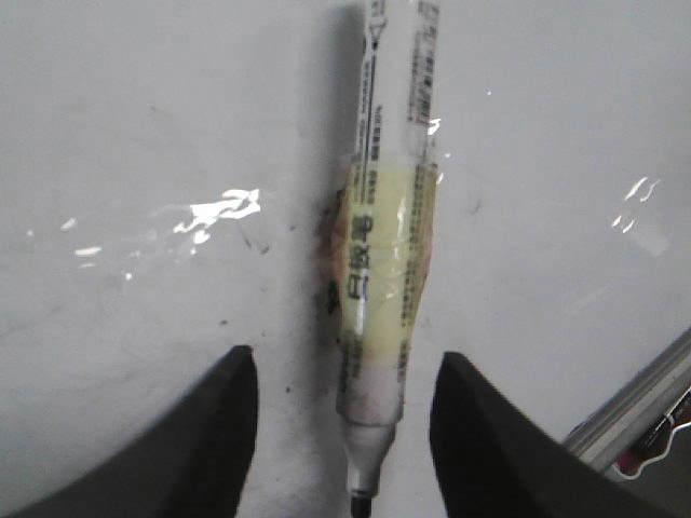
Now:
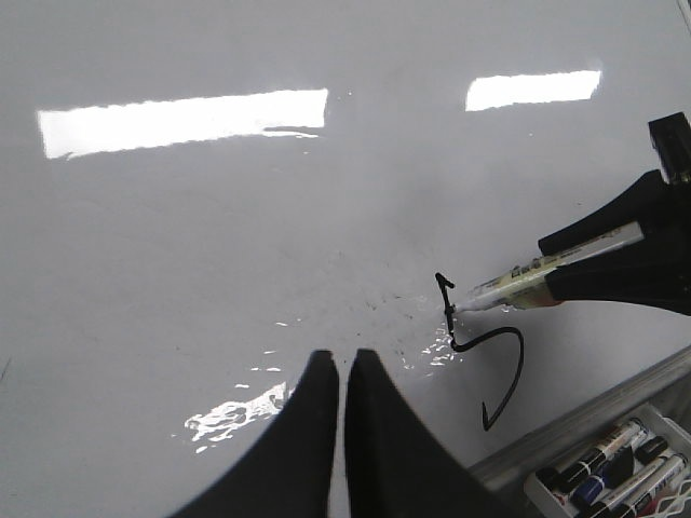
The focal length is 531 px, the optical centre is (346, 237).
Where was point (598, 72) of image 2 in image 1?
out of view
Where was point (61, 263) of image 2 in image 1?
out of view
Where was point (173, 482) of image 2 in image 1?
out of view
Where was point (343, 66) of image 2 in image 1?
out of view
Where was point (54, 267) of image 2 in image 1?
out of view
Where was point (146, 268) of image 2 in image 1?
out of view
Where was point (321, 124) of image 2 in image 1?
out of view
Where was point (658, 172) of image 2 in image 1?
out of view
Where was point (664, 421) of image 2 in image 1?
out of view
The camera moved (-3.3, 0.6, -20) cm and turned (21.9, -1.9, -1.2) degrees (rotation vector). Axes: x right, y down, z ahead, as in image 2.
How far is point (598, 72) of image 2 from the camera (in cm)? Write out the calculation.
Match in image 1: out of view, so can't triangulate
Estimated depth: about 49.0 cm
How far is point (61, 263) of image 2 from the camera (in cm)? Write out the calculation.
Match in image 1: out of view, so can't triangulate
Estimated depth: about 24.3 cm
